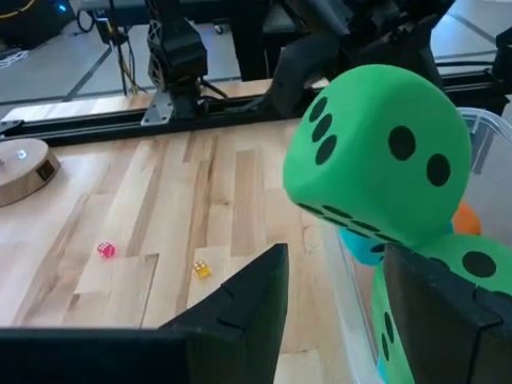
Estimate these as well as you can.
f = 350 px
Query: Which side of the foam dice @ <376, 169>, right or left in the camera view, faces away from the tiny yellow die @ <203, 271>?
Result: right
Query: Would a small leftward shift of the gripper, as seen by the wrist camera, take it toward or away from the tiny yellow die @ <203, 271>?
Result: toward
Query: With only the camera's flash as light, would the foam dice @ <376, 169> receive more flash light than the tiny yellow die @ <203, 271>?
Result: yes
Query: Would cropping away the left half of the photo leave the foam dice @ <376, 169> in it?
Result: yes
